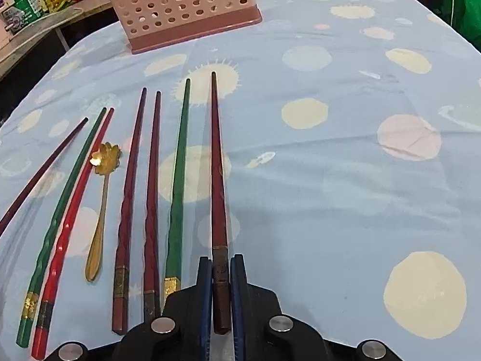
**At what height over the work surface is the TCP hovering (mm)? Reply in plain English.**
I'd estimate 21 mm.

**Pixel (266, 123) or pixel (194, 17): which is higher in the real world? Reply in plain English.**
Pixel (194, 17) is higher.

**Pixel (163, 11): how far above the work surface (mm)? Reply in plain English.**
Its height is 46 mm.

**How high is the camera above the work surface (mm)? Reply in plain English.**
The camera is at 142 mm.

